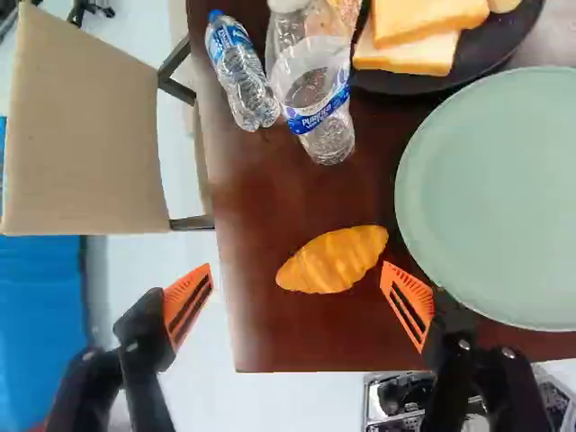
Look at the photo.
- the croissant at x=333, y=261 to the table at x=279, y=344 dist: 0.146 m
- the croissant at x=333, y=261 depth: 0.228 m
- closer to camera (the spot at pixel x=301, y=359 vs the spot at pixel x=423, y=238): the spot at pixel x=423, y=238
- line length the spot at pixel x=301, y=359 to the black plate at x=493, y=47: 0.425 m
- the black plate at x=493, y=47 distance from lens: 0.222 m
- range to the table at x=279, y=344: 0.284 m
